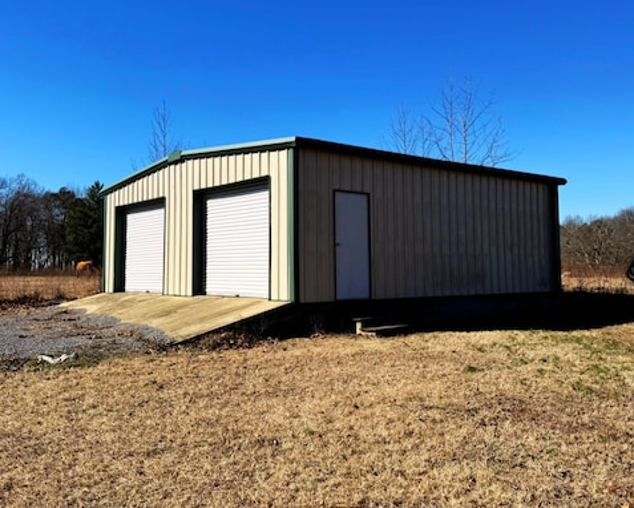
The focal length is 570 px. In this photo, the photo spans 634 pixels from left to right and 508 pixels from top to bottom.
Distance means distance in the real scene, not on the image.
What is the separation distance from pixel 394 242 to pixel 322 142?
249 centimetres

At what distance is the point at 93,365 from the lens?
6911 mm

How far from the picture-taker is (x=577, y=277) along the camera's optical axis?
80.2 feet

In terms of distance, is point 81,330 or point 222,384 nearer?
point 222,384

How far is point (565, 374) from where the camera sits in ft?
19.8

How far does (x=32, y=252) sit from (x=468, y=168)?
45.9 m

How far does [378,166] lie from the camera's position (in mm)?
10784

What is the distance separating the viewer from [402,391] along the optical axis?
17.5ft

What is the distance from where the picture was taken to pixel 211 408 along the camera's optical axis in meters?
4.92

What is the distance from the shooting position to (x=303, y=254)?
966 centimetres

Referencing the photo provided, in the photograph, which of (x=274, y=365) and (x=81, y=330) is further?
(x=81, y=330)

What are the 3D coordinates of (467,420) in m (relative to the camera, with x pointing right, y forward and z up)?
(1.15, 4.40, -1.27)

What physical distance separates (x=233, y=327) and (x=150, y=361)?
1768mm

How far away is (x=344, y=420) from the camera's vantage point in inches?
176

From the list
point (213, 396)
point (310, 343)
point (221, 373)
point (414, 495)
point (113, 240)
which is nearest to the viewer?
point (414, 495)

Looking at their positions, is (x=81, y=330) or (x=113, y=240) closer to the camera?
(x=81, y=330)

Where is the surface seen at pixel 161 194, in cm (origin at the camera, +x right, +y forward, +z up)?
(-366, 1341, 140)

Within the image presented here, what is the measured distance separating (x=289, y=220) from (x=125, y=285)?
7.35m

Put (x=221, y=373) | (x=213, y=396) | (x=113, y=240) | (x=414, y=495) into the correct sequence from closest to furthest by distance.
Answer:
(x=414, y=495), (x=213, y=396), (x=221, y=373), (x=113, y=240)

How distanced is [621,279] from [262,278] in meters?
18.2

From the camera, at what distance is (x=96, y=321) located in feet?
36.2

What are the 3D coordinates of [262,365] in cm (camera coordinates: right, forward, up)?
(-64, 684, -131)

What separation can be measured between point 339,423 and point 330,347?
3.67 m
